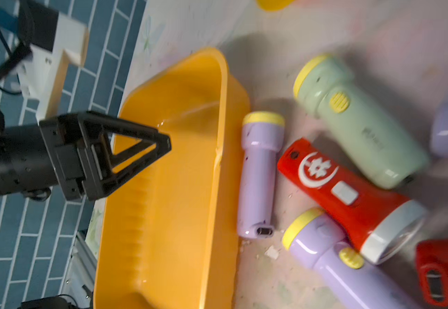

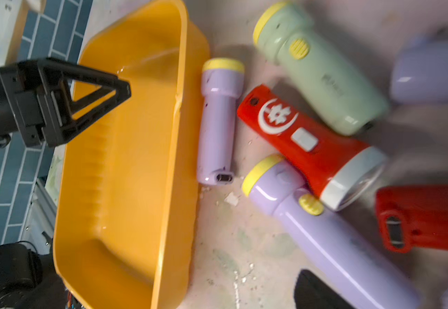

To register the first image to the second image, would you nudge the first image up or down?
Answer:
up
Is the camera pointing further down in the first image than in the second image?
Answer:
no
